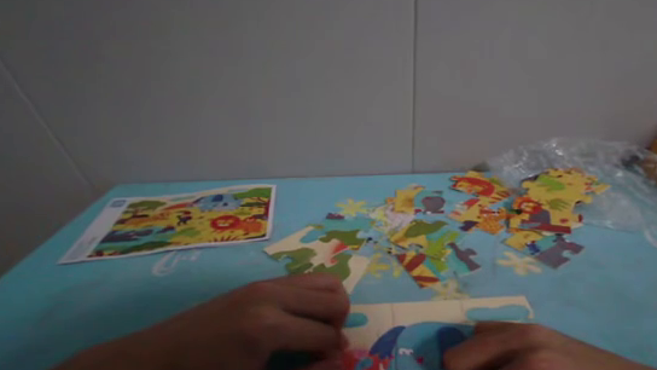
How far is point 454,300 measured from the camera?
278 millimetres

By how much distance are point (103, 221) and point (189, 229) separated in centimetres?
10.9

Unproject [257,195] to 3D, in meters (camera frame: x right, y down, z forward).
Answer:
(-0.078, 0.017, 0.459)

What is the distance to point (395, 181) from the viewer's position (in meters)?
0.465

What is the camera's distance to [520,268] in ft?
0.974

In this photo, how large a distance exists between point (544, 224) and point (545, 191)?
0.062m

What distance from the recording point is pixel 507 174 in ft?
1.364

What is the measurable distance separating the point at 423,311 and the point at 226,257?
18.9cm

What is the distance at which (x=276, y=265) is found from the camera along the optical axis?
0.342 meters

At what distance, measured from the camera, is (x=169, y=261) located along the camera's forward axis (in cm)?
37.1

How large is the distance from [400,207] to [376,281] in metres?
0.126

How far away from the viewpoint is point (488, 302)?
270 millimetres

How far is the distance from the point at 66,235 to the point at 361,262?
31.4 cm

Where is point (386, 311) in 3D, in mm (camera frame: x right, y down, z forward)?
(45, 125, 277)

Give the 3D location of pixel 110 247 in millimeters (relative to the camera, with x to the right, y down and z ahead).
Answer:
(-202, 78, 404)

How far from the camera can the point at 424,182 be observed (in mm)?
450

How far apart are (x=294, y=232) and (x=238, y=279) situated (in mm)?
79

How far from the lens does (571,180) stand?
373mm
